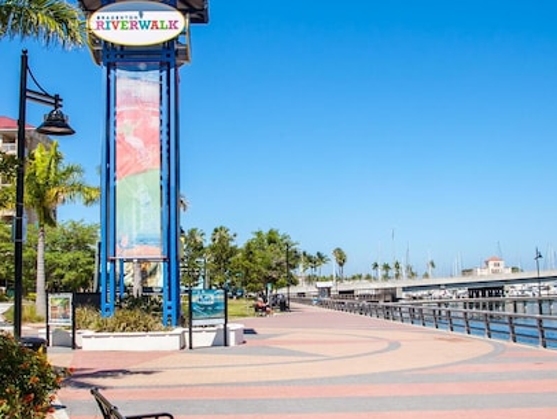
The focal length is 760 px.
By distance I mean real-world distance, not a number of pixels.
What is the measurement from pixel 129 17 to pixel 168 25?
1226mm

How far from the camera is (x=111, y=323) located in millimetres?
21267

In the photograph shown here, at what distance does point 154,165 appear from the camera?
23503 mm

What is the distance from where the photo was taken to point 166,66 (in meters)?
24.0

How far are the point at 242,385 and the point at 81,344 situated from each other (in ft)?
29.9

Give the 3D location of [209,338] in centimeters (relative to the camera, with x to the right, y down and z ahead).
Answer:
(-199, 371, 2195)

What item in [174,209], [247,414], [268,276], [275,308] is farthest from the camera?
[268,276]

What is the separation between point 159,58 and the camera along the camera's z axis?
24041mm

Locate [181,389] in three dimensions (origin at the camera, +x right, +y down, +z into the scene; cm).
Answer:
(-164, 305, 1296)

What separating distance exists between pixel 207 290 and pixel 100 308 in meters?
3.54

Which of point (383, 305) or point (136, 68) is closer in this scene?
point (136, 68)

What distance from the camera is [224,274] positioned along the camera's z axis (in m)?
77.1

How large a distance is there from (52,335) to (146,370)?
7.43 meters

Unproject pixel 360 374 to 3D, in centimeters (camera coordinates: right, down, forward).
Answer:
(161, 324, 1501)

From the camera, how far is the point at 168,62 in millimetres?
23978

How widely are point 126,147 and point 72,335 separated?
5.90 m

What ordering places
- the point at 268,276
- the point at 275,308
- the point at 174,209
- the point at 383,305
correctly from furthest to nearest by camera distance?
the point at 268,276, the point at 275,308, the point at 383,305, the point at 174,209

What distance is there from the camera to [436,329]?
29643 mm

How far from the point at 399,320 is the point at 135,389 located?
26936mm

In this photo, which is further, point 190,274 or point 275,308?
point 190,274

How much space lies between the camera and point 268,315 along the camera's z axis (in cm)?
4946

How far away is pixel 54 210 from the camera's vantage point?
3739cm

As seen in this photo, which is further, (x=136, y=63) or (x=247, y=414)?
(x=136, y=63)
